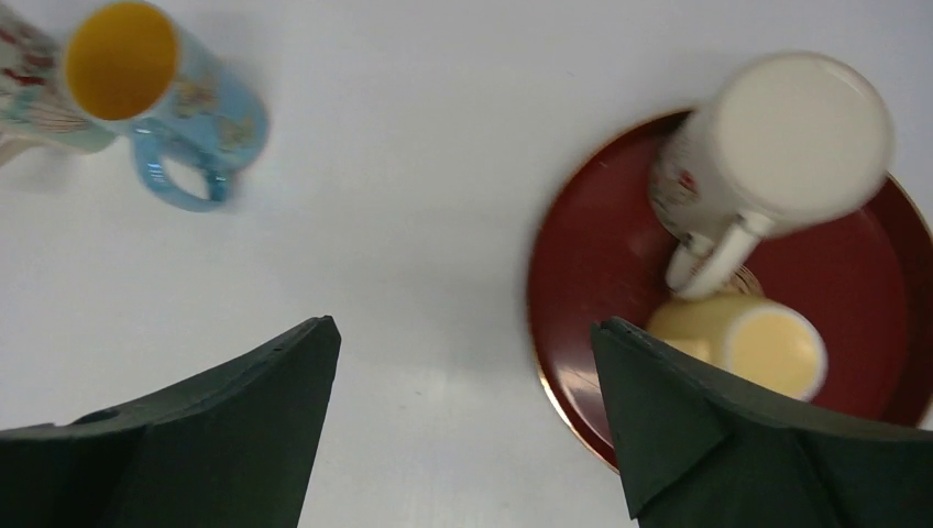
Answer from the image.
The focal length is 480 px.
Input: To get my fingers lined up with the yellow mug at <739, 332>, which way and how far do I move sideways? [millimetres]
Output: right 154 mm
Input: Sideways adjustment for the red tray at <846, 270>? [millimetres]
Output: right 296 mm
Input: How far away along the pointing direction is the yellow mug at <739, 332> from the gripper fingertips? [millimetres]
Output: 59 mm
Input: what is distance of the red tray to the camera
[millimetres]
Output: 365 mm
